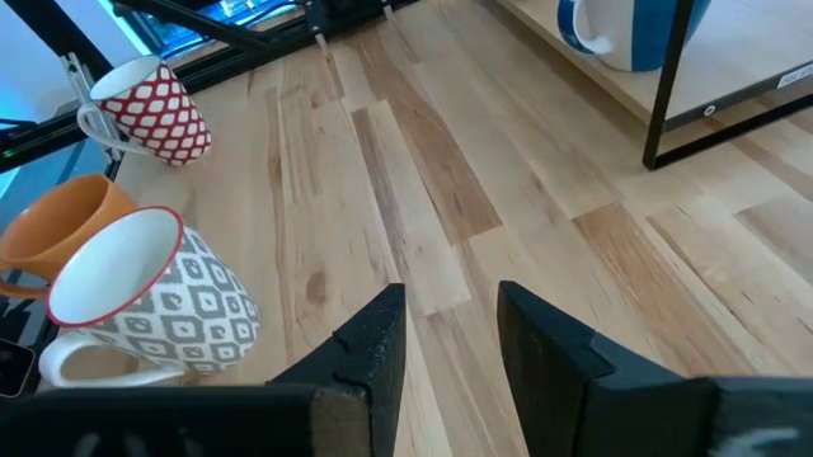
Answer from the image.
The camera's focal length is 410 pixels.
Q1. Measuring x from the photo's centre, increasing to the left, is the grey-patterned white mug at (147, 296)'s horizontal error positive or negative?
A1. positive

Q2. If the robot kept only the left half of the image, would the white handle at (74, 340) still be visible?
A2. yes

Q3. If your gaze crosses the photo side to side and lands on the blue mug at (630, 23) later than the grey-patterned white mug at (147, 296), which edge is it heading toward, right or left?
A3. right

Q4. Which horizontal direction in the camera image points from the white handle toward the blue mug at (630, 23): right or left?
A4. right

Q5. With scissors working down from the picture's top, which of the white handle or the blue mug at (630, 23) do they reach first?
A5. the blue mug

